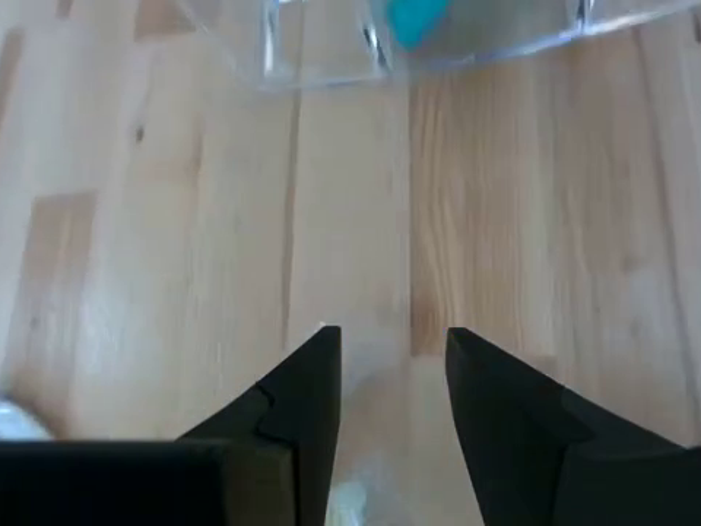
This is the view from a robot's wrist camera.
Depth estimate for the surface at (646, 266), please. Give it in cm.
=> 13.9 centimetres.
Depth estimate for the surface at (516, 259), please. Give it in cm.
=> 15.1 centimetres.
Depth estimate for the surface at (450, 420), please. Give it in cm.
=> 14.5 centimetres.
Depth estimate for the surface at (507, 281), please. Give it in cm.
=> 15.0 centimetres.
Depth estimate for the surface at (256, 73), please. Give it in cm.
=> 19.9 centimetres.
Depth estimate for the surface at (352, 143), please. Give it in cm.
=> 17.8 centimetres.
